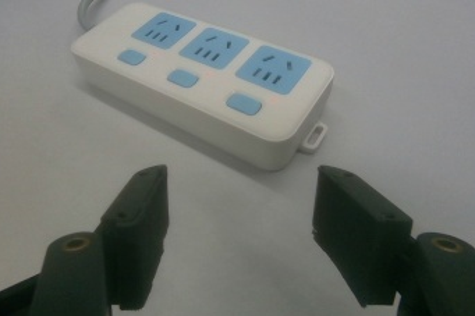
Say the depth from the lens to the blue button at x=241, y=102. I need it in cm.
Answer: 16.3
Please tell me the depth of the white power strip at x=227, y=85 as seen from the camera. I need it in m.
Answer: 0.171
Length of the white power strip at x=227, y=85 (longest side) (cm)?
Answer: 17.6
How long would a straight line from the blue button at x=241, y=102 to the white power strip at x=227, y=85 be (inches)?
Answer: 0.6
